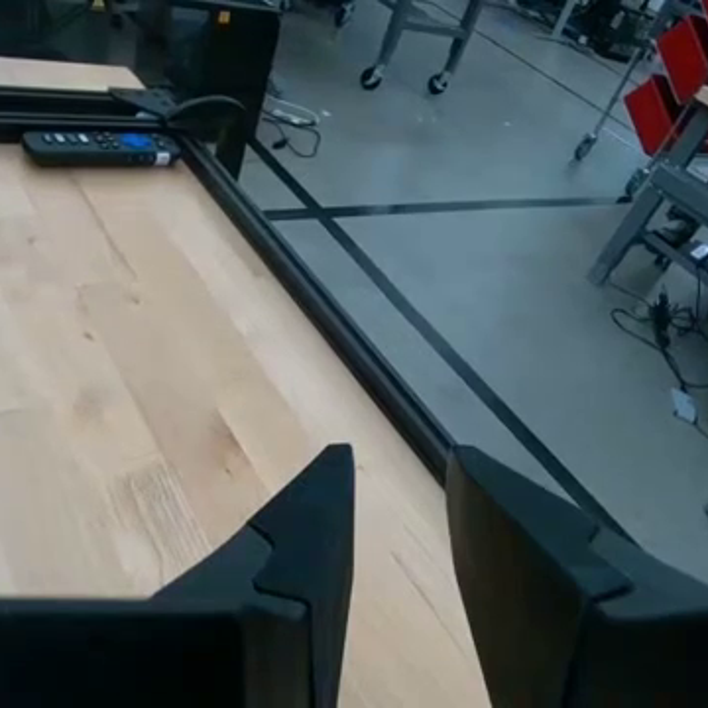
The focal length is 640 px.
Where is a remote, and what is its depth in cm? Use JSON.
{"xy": [58, 148], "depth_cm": 54.6}
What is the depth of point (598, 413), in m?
2.034
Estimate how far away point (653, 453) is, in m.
1.970
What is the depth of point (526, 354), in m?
2.150
